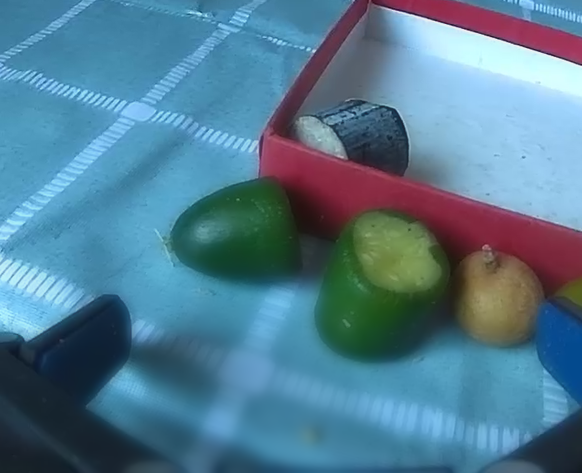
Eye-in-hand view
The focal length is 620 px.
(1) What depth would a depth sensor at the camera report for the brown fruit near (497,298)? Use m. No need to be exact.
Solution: 0.17 meters
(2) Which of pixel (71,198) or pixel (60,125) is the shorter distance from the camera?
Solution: Pixel (71,198)
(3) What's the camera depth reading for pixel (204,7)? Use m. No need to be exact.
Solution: 0.35 meters
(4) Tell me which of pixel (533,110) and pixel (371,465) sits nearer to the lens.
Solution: Pixel (371,465)
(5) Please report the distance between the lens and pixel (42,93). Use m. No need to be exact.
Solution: 0.26 meters
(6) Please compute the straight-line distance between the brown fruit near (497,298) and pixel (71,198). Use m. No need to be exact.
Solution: 0.14 meters
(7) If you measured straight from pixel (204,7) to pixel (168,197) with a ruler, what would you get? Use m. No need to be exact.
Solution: 0.18 meters
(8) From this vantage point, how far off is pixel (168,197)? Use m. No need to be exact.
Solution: 0.22 meters
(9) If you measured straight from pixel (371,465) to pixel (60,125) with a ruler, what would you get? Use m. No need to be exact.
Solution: 0.18 meters
